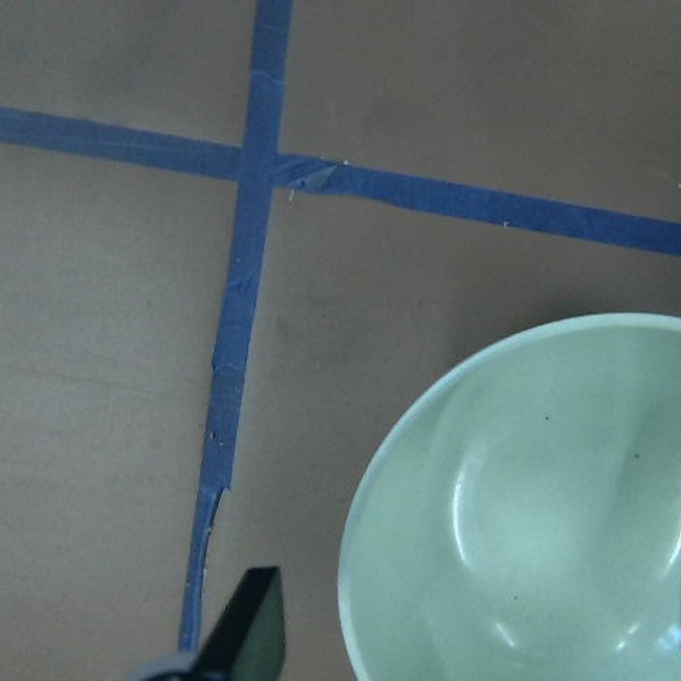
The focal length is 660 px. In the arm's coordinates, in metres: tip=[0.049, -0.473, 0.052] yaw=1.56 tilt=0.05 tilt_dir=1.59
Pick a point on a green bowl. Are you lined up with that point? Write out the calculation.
Green bowl: at (535, 504)
Where the gripper would land: (458, 503)
Offset right in the image ≈ 0.025 m
Offset up in the image ≈ -0.003 m
Image right, in the arm's axes = (cos(yaw), sin(yaw)) = (cos(1.56), sin(1.56)) = (0.011, 1.000)
Image up, in the arm's axes = (-sin(yaw), cos(yaw)) = (-1.000, 0.011)
Move = offset right · image right + offset up · image up = 0.025 · (0.011, 1.000) + (-0.003) · (-1.000, 0.011) = (0.003, 0.025) m
Target = tip + move = (0.049, -0.473) + (0.003, 0.025) = (0.052, -0.448) m
Length of the move = √(0.003² + 0.025²) = 0.025 m
Lined up (within 0.02 m)? 0.025 ≥ 0.02, so no
